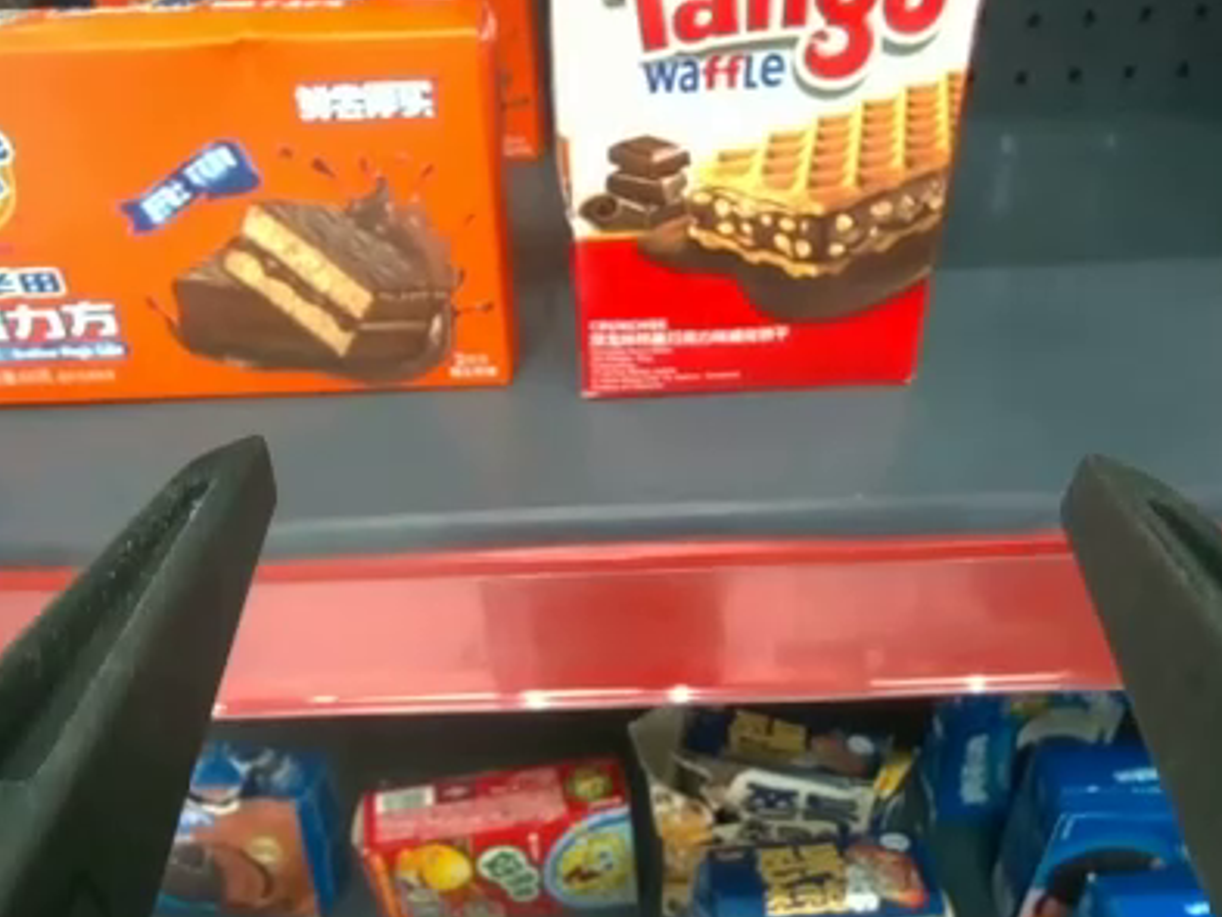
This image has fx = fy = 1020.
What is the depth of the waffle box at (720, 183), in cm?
25.9
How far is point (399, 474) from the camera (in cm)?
27.1
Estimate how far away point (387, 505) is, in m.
0.261
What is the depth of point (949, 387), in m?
0.292
